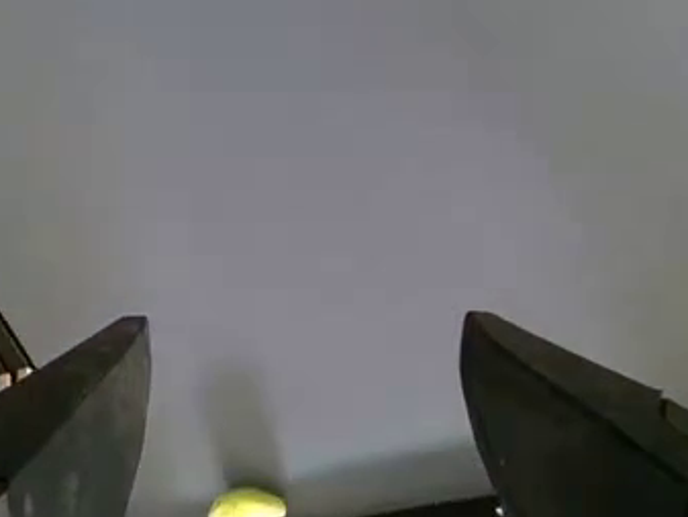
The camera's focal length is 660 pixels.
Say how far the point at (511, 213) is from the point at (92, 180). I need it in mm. 157 millimetres
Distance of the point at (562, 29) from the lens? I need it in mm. 200 millimetres
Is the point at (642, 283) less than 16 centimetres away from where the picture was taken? no
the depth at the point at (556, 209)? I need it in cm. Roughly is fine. 23 centimetres
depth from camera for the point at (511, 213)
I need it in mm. 229 millimetres
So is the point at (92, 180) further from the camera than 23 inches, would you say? no
